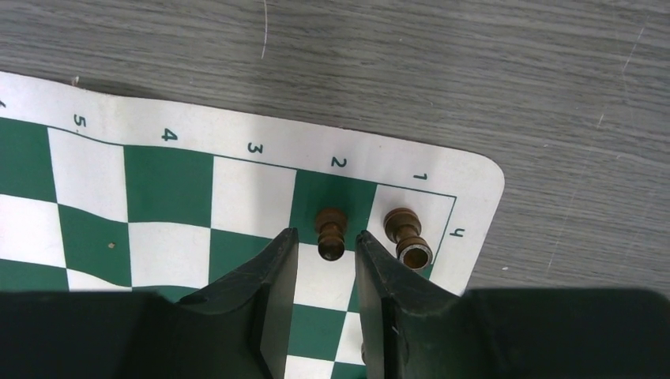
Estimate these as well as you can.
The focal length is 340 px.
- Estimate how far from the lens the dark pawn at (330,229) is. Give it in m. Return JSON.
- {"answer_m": 0.147}
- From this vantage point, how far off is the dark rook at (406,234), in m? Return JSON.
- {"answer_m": 0.145}
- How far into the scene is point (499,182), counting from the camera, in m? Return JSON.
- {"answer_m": 0.155}
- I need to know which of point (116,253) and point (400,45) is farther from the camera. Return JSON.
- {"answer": "point (116,253)"}
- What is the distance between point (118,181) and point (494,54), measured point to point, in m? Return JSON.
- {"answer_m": 0.168}
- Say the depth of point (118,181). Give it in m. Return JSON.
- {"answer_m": 0.151}
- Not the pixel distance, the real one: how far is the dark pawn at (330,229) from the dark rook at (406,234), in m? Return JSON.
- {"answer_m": 0.032}
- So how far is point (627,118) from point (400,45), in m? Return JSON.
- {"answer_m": 0.103}
